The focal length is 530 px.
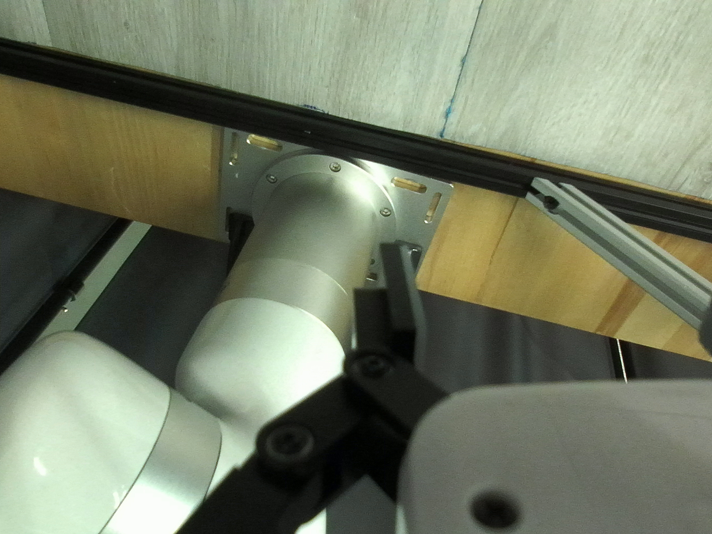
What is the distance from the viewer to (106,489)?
0.695 feet

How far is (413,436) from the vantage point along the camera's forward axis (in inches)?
3.17

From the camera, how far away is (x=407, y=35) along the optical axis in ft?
1.159

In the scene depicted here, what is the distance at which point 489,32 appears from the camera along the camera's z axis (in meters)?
0.343

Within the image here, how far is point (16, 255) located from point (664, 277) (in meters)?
0.647

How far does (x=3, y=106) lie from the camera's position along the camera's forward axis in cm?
45.4

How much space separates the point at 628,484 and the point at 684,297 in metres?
0.304

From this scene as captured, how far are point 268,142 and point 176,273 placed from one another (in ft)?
1.297

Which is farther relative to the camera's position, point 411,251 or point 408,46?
point 411,251

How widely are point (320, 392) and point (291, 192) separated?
0.968 ft

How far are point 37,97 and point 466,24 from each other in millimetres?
353

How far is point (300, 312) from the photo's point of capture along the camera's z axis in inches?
12.34

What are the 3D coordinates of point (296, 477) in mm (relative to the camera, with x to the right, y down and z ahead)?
(-10, 37, 93)

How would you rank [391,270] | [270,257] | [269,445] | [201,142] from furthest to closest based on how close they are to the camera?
[201,142]
[270,257]
[391,270]
[269,445]

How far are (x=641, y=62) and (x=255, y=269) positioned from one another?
27.3cm

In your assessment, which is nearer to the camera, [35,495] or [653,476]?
[653,476]

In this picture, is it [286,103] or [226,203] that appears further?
[226,203]

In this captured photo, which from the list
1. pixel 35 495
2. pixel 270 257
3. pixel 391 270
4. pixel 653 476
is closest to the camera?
pixel 653 476

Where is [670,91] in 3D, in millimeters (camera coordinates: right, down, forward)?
(201, -112, 346)

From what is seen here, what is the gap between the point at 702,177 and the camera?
14.92 inches

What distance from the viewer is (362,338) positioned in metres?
0.116

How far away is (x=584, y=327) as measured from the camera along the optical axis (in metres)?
0.489

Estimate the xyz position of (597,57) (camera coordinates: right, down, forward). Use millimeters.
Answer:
(152, -132, 341)
